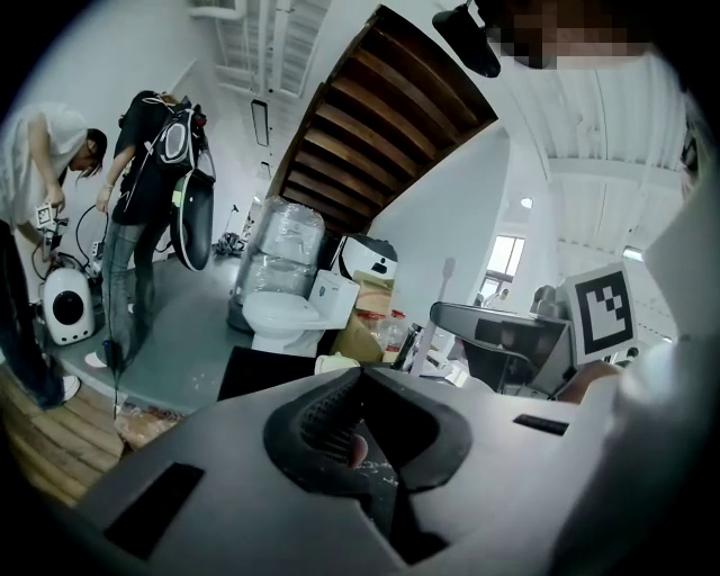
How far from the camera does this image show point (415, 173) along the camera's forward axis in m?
1.638

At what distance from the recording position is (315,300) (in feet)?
4.027

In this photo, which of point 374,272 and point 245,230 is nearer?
point 374,272

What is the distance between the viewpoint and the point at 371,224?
2337 mm

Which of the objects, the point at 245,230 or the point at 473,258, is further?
the point at 245,230

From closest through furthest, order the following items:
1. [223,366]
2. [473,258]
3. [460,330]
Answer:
[460,330], [223,366], [473,258]

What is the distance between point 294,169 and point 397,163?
1192 millimetres

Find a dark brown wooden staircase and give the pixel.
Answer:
(387, 123)

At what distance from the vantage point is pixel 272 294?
108.9 cm

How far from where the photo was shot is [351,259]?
146.7 centimetres

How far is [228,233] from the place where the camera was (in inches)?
155.77

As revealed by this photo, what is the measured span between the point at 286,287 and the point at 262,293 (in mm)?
260

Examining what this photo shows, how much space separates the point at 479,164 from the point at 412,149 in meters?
0.671

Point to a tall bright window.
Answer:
(510,258)

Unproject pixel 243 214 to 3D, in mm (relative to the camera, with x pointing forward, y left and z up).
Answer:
(4418, 3570, 2220)

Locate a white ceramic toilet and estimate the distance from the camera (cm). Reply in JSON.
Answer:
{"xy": [281, 311], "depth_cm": 91.1}

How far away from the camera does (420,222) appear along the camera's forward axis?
63.09 inches

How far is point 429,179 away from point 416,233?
2.178 feet

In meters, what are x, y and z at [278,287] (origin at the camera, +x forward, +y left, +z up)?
(1.252, 0.633, -0.008)

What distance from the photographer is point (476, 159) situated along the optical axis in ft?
3.851
